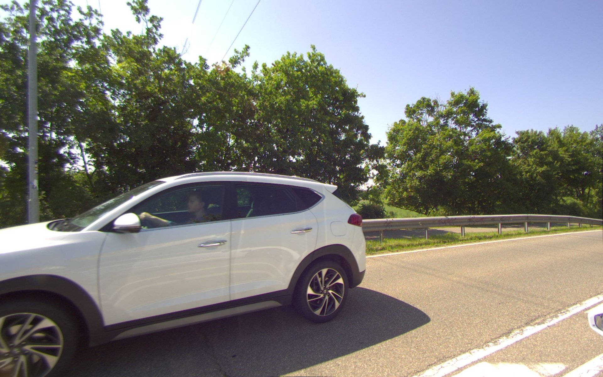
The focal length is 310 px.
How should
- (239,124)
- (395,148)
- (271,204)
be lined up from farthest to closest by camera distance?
(395,148)
(239,124)
(271,204)

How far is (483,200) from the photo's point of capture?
934 inches

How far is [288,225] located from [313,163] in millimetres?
10579

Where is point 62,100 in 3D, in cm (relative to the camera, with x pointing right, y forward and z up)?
(-704, 903, 254)

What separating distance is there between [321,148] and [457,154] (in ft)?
48.9

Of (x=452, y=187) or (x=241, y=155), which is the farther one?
(x=452, y=187)

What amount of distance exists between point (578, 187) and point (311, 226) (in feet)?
139

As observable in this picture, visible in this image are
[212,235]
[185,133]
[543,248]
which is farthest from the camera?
[185,133]

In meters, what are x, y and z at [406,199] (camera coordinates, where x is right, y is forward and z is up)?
(7.57, 22.71, -0.62)

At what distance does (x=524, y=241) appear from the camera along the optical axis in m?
9.80

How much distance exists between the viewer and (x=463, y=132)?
23162 millimetres

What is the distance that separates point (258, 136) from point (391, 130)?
12993mm

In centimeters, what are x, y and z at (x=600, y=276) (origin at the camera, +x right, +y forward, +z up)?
(549, 573, -153)

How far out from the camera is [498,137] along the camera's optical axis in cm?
2117

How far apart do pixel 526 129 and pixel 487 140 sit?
9481 mm

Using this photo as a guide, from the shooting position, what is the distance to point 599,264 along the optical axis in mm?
6629

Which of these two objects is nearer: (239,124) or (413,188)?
(239,124)

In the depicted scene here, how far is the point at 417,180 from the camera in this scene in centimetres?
2074

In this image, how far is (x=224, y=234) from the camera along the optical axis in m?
2.99

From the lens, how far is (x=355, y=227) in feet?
12.6

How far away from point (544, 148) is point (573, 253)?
21.9 meters

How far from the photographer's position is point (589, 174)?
1141 inches

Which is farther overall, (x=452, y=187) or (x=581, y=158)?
(x=581, y=158)
